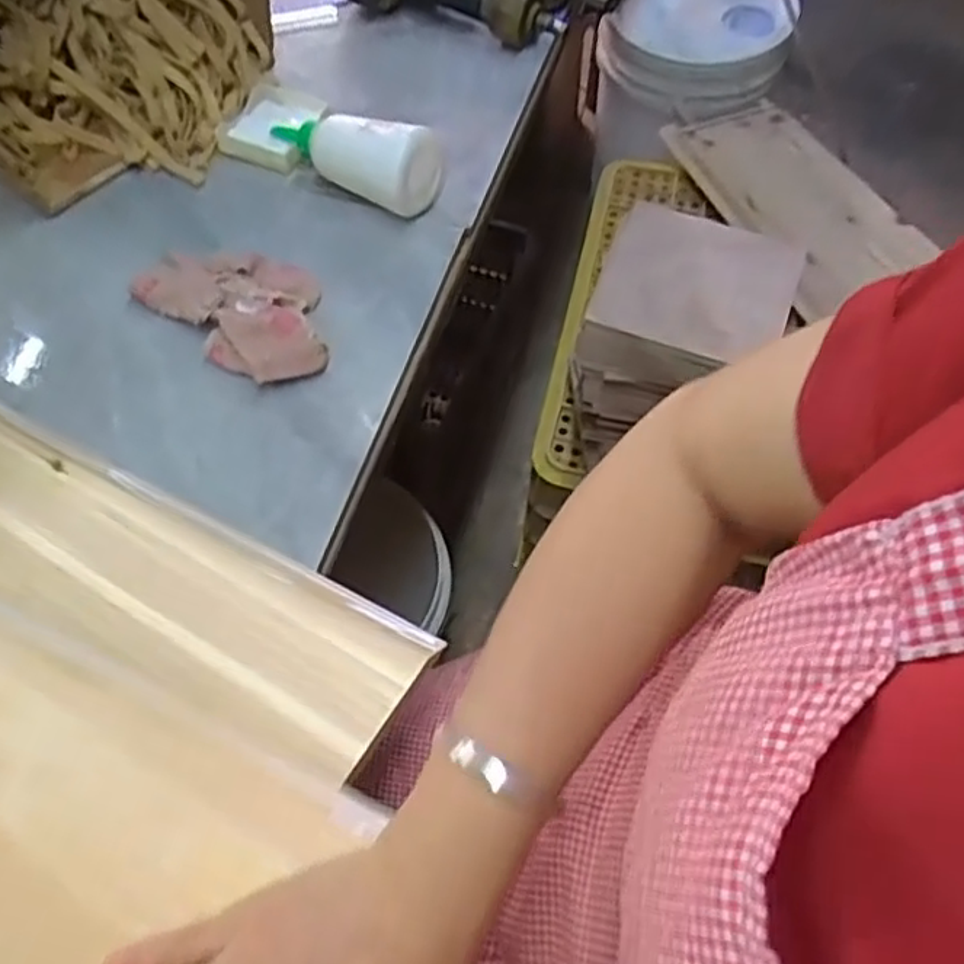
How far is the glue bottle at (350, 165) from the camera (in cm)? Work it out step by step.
Edge pixels: (273, 125), (432, 204)
Actual size ≈ 14.0 cm
Apparent size = √((432 - 273)² + (204 - 125)²) = 178 px
Focal length ≈ 840 px
Distance from the camera = focal length × actual size / apparent size = 840 × 14.0 / 178 = 66.1 cm
